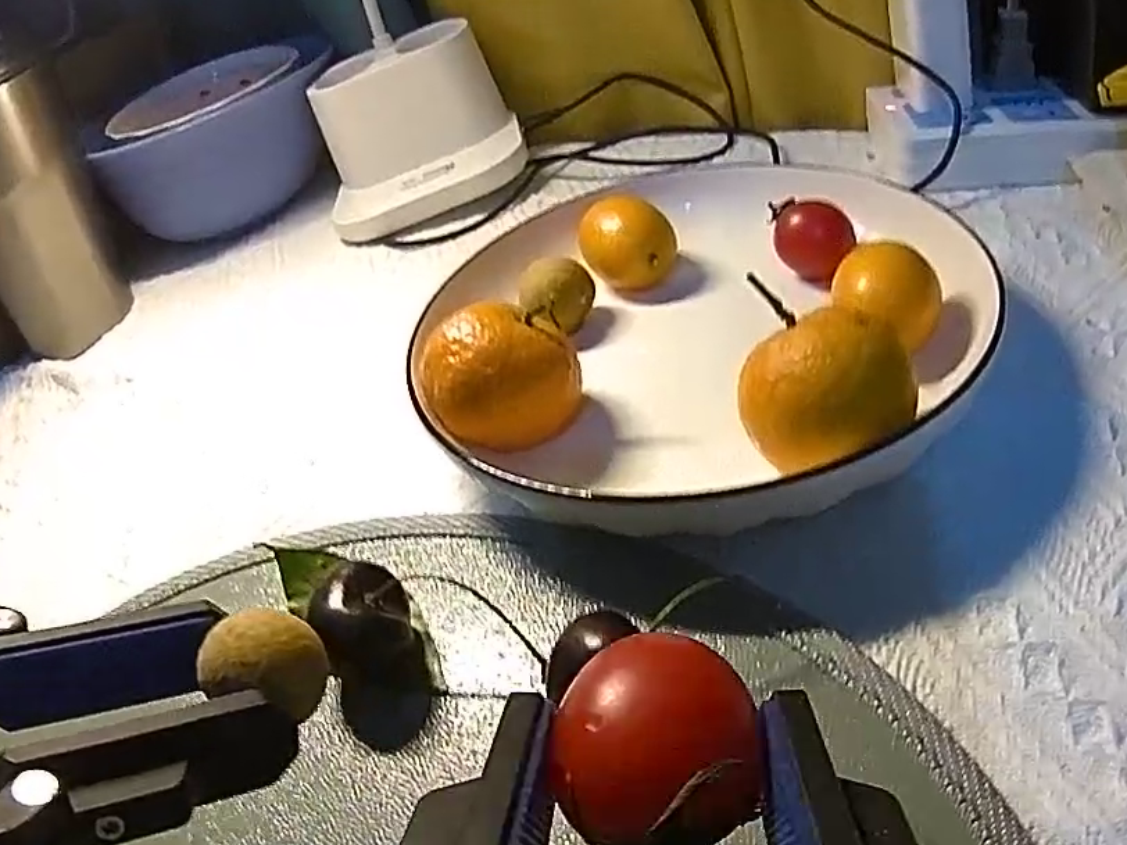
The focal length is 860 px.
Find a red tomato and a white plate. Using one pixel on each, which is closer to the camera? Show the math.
Red tomato: pixel (654, 744), depth ≈ 10.3 cm
White plate: pixel (707, 505), depth ≈ 17.8 cm
Compare the depths: 10.3 < 17.8
Closer: red tomato
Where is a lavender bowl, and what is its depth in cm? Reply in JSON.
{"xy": [211, 156], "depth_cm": 35.4}
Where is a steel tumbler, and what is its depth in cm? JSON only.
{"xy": [13, 208], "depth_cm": 29.1}
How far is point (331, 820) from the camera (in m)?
0.165
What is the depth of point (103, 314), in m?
0.353
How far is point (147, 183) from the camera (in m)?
0.351
